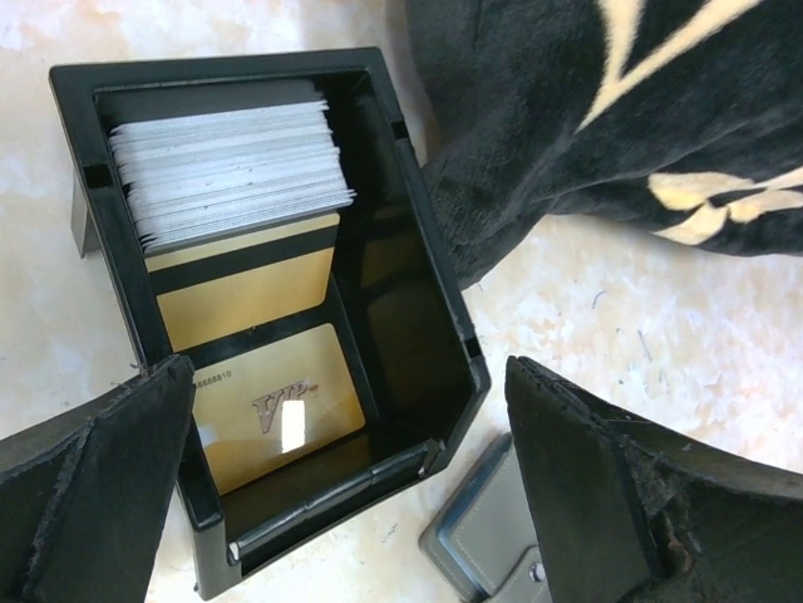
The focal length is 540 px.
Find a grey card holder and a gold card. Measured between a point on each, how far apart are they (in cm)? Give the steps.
Grey card holder: at (477, 540), depth ≈ 28.5 cm
Gold card: at (277, 407), depth ≈ 24.8 cm
Offset in the image plane ≈ 12.7 cm
Depth offset = 28.5 − 24.8 = 3.7 cm
Total distance = √(offset in the image plane² + depth offset²) = √(12.7² + 3.7²) = 13.2 cm
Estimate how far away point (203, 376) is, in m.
0.235
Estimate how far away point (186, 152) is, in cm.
19.1
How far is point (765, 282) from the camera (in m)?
0.476
